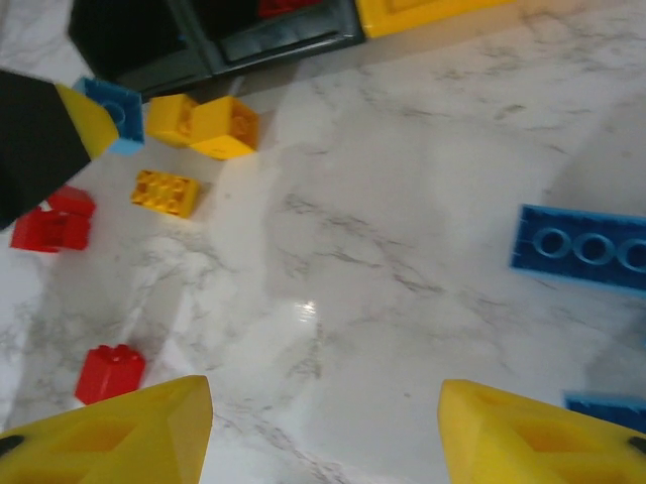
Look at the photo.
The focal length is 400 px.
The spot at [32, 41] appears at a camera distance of 528 mm.
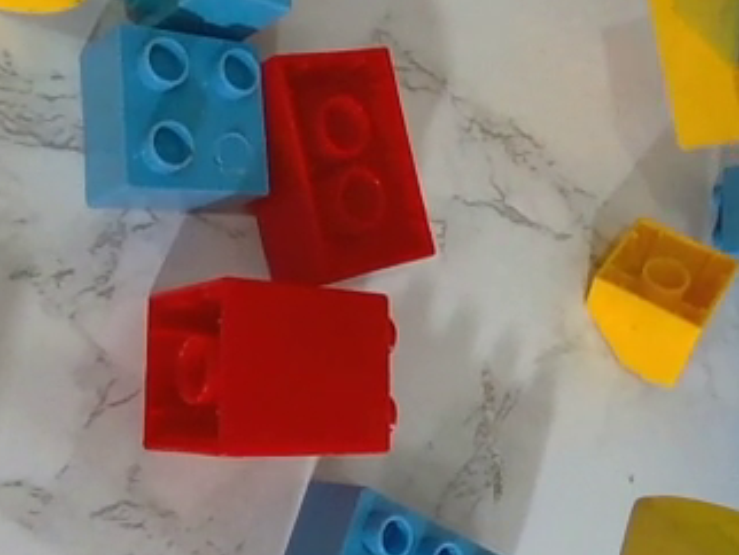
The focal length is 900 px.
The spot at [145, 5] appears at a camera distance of 179 mm.
